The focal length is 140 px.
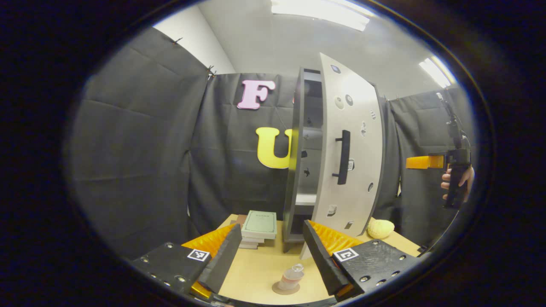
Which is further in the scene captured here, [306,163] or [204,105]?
[204,105]

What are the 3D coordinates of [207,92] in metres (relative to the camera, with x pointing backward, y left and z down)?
(-1.038, 0.601, -0.664)

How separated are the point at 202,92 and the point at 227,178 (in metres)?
0.926

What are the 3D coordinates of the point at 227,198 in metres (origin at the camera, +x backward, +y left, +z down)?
(-0.983, 0.347, 0.382)

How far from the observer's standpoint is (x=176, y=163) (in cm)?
80.8

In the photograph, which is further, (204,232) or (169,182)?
(204,232)

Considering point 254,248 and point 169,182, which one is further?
point 169,182

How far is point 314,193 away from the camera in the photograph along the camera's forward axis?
662mm

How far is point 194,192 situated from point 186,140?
0.476m

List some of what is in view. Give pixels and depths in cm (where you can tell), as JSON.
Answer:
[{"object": "small clear bottle", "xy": [292, 273]}, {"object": "round brown coaster", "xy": [285, 288]}, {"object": "dark cabinet", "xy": [295, 170], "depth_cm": 49.8}, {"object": "wooden table", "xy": [256, 273]}]

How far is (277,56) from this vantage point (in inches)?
82.02

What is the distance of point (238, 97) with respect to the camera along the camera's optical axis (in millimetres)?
1081

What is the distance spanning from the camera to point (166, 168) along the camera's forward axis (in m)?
0.716

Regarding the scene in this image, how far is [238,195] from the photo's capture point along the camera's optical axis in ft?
3.220

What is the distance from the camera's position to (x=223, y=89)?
108.1cm

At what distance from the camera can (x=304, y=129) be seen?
2.708 ft

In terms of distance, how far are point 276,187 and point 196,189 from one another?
0.640m

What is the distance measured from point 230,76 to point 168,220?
1.528 m
